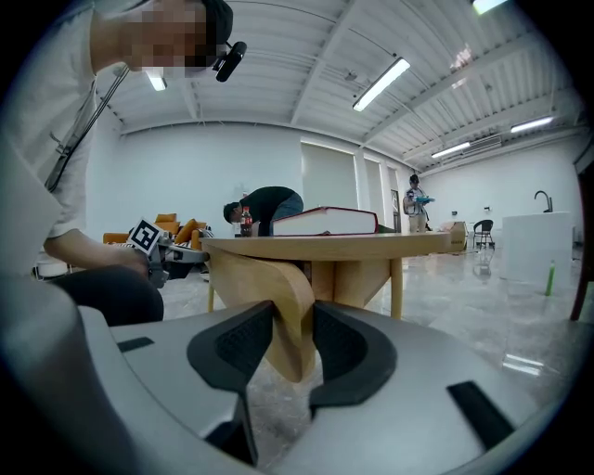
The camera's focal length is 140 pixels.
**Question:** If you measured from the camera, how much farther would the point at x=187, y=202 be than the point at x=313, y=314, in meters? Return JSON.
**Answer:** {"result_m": 1.98}

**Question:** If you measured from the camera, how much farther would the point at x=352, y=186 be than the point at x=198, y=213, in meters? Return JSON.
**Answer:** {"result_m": 1.14}

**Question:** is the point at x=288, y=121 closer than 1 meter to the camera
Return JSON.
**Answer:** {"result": false}

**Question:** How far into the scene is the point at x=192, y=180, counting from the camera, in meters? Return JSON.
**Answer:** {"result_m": 2.09}

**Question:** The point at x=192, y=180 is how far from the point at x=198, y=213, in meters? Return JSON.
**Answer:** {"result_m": 0.63}

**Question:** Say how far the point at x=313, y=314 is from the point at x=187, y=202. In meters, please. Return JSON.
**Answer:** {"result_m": 2.79}

